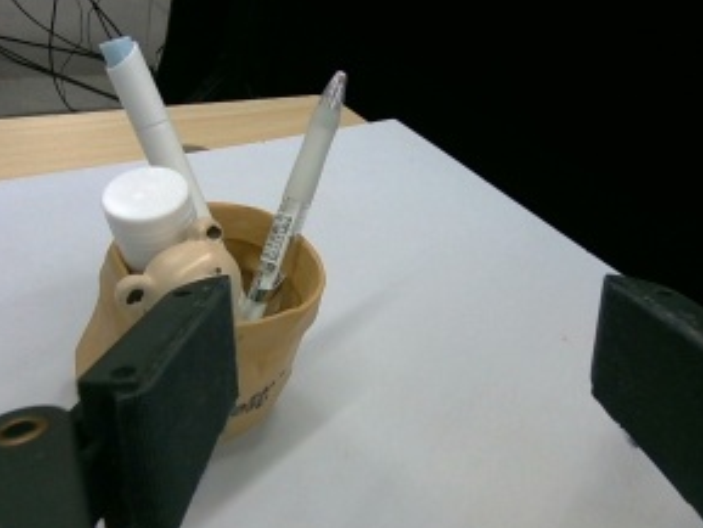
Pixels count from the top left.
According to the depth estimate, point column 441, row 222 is 44 cm from the camera.
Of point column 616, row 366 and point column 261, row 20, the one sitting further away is point column 261, row 20.
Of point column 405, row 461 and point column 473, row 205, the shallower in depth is point column 405, row 461.
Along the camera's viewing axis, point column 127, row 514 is 7 cm out.
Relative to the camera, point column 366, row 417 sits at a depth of 26 cm.
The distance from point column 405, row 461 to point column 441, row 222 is 24 cm.
